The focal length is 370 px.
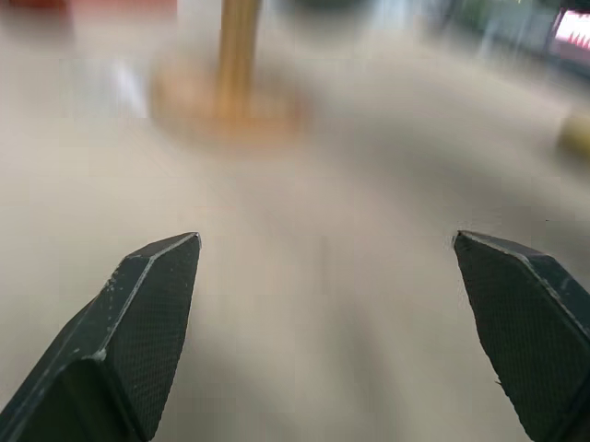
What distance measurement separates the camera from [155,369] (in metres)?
0.070

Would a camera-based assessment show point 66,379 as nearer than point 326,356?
Yes

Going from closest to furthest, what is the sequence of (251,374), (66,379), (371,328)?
(66,379), (251,374), (371,328)

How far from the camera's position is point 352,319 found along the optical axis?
0.144m

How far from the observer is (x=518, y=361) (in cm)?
7.1

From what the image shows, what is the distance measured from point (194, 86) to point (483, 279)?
0.784 feet

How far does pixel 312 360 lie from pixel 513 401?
0.067 metres

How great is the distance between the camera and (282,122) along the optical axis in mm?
257

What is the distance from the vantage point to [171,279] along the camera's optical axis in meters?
0.080

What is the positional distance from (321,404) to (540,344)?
0.233ft

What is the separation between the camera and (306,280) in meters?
0.157

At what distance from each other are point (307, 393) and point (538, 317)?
0.246 feet

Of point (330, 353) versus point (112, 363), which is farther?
point (330, 353)

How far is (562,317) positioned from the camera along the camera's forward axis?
60 millimetres

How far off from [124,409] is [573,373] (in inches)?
3.02

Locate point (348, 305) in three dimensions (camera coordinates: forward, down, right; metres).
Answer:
(0.150, 0.034, 0.022)

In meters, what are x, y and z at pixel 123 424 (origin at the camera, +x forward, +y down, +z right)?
(0.062, 0.035, -0.029)

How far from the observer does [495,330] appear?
79 millimetres

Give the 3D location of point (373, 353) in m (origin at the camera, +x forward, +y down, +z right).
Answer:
(0.133, 0.048, 0.029)

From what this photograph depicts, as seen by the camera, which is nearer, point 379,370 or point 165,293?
point 165,293

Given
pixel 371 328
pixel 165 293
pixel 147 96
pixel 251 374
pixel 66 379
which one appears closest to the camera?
pixel 66 379

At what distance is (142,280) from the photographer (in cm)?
6.7

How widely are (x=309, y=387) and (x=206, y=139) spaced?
160 mm
